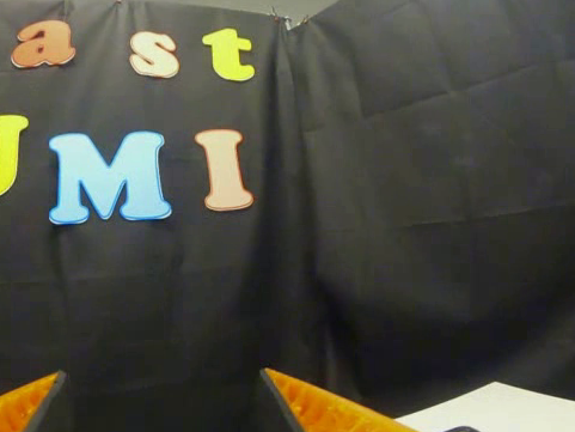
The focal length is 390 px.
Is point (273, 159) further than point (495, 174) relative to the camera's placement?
Yes

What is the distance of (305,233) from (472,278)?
1.964 ft

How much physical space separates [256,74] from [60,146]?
2.717 ft

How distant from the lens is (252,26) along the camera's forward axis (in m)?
1.540

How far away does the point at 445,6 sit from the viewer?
103.6 centimetres

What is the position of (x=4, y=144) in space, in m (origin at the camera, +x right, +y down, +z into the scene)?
(-0.821, -0.252, 0.918)

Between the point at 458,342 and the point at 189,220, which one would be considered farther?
the point at 189,220

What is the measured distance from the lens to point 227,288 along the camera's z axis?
1.187 meters

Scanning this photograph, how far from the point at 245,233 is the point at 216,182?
0.698 ft

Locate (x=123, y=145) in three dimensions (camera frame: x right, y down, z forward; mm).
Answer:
(-497, -255, 1115)

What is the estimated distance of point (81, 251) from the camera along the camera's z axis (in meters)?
0.974

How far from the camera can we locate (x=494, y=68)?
36.35 inches

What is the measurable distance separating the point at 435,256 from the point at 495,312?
0.242 meters

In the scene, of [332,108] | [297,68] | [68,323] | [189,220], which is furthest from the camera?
[297,68]

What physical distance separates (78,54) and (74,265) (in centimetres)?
84.7

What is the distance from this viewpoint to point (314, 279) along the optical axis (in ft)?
4.239

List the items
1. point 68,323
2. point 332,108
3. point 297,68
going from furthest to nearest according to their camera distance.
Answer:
point 297,68 → point 332,108 → point 68,323

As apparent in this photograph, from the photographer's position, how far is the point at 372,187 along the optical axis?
117.6 cm

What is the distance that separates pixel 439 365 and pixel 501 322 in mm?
219

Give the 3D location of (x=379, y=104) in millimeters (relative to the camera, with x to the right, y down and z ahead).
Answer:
(315, -401, 1206)

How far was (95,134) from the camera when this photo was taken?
42.41 inches

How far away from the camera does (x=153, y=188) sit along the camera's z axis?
3.712ft

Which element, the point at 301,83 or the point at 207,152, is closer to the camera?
the point at 207,152
